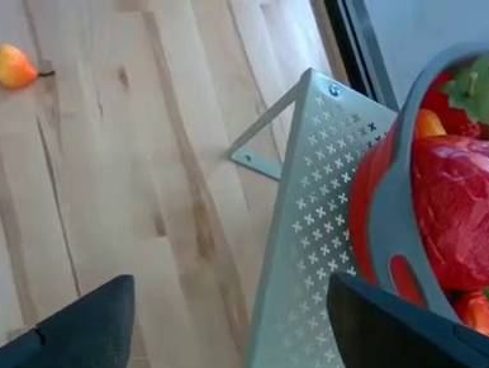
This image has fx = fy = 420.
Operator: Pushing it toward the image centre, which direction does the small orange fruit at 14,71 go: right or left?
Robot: right
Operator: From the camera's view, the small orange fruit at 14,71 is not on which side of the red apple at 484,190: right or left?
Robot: right
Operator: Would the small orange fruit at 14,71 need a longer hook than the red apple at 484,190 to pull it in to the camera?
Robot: yes
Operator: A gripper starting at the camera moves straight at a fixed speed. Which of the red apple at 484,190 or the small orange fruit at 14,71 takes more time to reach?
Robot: the small orange fruit
